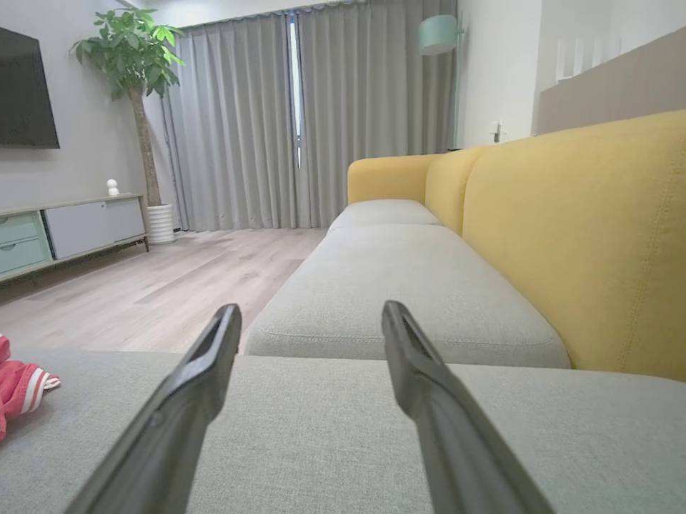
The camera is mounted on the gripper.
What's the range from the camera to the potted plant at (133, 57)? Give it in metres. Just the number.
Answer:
2.8
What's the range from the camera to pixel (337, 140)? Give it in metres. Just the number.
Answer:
3.6
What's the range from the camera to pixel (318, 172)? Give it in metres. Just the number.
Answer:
3.7
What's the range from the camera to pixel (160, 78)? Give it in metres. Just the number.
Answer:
2.9
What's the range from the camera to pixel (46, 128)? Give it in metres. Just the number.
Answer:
2.3
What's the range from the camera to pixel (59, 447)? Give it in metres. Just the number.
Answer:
0.3
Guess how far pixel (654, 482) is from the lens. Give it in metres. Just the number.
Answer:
0.3
